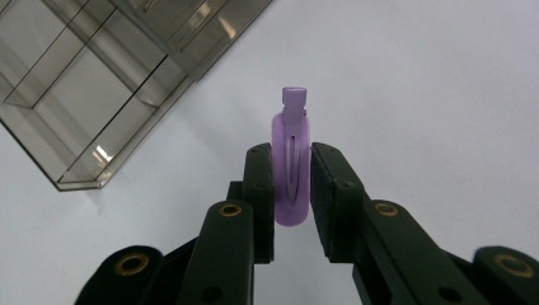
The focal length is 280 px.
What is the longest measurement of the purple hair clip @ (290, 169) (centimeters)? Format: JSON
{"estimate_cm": 5.1}
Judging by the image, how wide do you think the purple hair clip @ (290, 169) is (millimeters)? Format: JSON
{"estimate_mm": 13}
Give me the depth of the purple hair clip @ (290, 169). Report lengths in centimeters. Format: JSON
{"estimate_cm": 9.9}
